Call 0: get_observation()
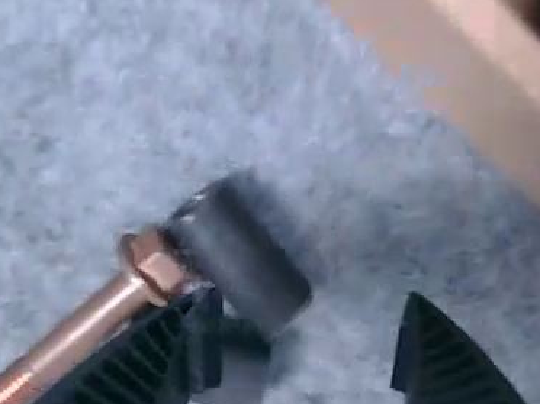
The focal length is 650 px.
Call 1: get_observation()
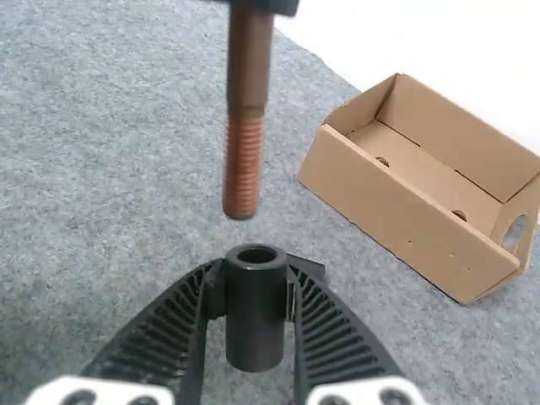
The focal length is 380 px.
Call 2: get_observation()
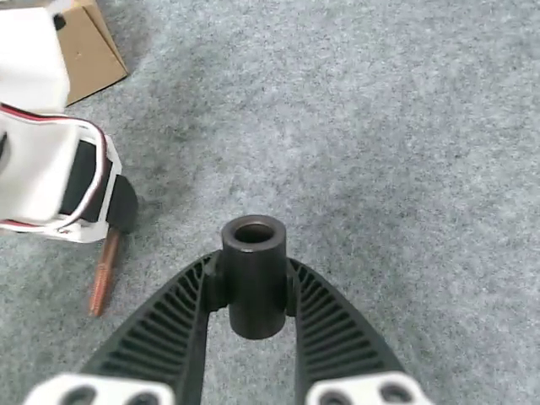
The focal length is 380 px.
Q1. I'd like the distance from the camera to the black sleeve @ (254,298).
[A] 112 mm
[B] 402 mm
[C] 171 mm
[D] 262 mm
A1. [A] 112 mm

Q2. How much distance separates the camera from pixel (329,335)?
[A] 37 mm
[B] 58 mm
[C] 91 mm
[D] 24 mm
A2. [C] 91 mm

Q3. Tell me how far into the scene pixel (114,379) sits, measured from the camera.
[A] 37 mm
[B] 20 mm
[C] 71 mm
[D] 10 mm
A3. [C] 71 mm

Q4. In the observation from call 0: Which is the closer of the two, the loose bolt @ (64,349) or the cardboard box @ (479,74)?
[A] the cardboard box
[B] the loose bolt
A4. [A] the cardboard box

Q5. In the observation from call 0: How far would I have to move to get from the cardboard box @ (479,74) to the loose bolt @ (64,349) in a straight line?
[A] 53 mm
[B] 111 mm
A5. [B] 111 mm

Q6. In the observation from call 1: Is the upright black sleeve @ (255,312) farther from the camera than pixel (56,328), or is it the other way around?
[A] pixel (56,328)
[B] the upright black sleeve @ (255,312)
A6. [A] pixel (56,328)

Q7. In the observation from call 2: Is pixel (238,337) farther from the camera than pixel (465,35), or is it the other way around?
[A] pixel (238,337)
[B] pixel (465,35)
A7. [B] pixel (465,35)

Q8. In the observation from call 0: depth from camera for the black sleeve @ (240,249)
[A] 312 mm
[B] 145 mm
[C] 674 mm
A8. [B] 145 mm

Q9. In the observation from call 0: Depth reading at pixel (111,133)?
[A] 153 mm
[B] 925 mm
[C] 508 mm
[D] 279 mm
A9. [A] 153 mm

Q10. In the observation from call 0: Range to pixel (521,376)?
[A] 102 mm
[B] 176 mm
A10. [B] 176 mm

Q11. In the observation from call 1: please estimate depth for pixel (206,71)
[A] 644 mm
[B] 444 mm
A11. [B] 444 mm

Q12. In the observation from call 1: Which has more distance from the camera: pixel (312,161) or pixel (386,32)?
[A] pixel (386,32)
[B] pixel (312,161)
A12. [A] pixel (386,32)

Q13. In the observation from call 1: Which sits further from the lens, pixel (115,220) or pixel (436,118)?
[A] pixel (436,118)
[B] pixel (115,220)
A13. [A] pixel (436,118)

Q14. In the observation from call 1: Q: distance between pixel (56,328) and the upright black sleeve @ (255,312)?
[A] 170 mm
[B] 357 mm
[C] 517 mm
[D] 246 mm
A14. [A] 170 mm

